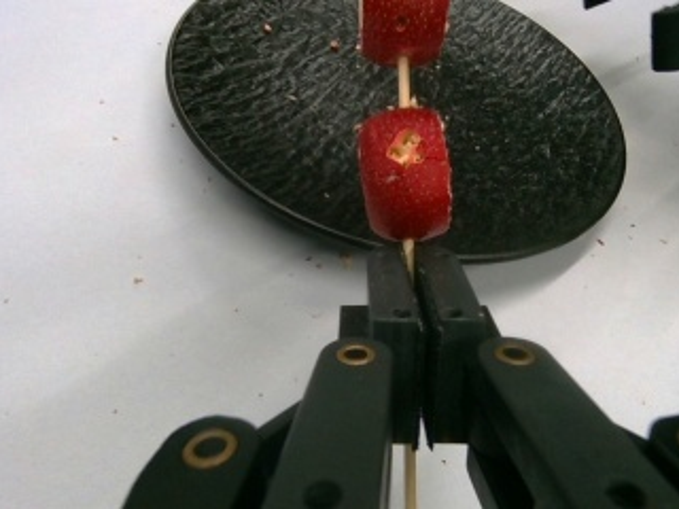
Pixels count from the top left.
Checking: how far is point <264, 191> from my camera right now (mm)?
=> 154
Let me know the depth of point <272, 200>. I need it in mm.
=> 153
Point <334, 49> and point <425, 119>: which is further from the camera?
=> point <334, 49>
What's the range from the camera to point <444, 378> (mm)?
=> 77
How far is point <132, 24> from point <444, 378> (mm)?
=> 242
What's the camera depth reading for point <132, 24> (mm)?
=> 235
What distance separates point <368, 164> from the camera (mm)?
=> 92
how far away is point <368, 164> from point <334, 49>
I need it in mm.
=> 164
